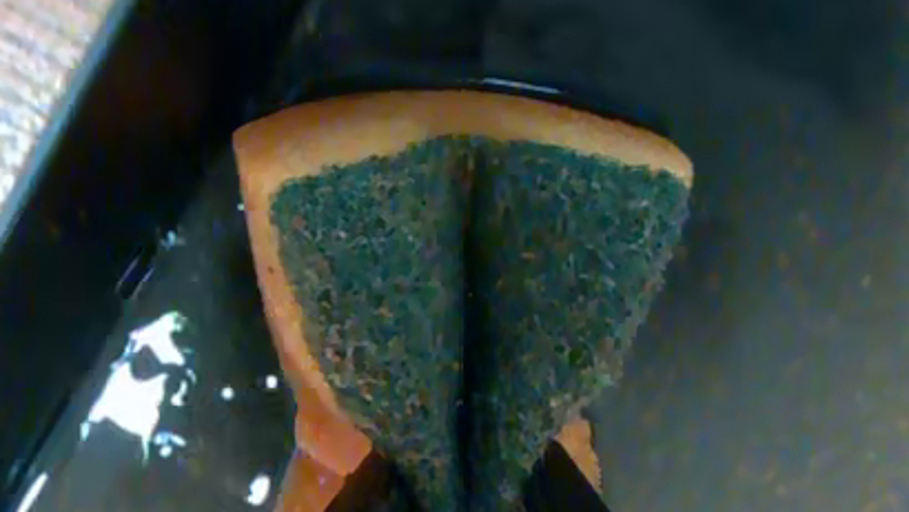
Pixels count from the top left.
Please report the distance between the fingertips and the sponge near (x=400, y=251). Answer in a sentence.
Answer:
It measures 3.3 cm.
